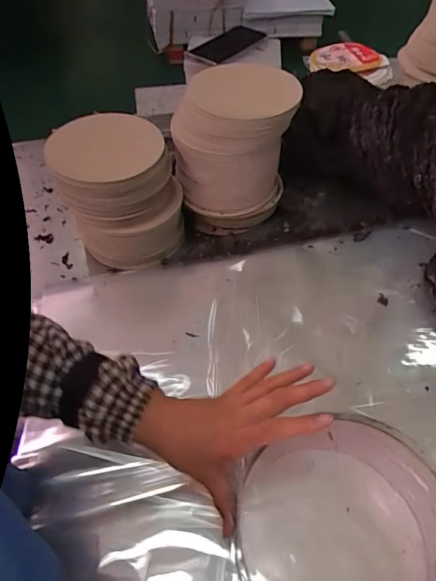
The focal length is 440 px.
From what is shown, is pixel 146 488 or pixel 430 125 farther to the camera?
pixel 430 125

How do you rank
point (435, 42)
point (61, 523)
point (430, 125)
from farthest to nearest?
point (435, 42), point (430, 125), point (61, 523)

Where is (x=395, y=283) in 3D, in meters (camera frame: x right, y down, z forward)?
(0.256, -0.011, 0.641)

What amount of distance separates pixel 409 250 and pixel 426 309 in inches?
4.59

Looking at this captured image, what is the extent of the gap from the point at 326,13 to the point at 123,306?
7.327 ft

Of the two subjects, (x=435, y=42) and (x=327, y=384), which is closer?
(x=327, y=384)

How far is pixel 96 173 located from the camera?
559 millimetres

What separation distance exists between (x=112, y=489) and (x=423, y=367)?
0.402 metres

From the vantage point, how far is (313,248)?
687mm

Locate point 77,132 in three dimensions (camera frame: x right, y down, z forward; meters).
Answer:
(-0.191, -0.215, 0.605)

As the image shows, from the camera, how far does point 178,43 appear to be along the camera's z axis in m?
2.182

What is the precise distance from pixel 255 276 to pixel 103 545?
0.369 m

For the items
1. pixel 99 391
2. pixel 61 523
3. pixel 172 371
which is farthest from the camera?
pixel 172 371

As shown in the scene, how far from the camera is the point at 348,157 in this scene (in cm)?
76.2

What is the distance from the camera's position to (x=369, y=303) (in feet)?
1.949

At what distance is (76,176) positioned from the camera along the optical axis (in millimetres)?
559

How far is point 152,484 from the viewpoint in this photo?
464mm

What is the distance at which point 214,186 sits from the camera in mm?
638

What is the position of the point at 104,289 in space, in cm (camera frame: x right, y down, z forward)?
(-16.3, -0.1, 63.9)

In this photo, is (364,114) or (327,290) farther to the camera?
(364,114)

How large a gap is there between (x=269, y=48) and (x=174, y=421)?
700 mm

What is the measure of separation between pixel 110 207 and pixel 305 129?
0.366 m

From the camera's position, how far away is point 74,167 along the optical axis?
1.858 feet
